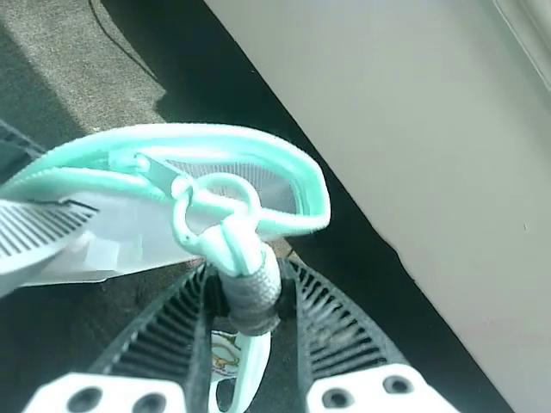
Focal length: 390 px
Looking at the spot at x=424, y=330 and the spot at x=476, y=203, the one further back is the spot at x=424, y=330.
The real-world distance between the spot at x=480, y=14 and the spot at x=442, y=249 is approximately 24 centimeters.
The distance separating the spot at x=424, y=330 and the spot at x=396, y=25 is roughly 35 centimeters.
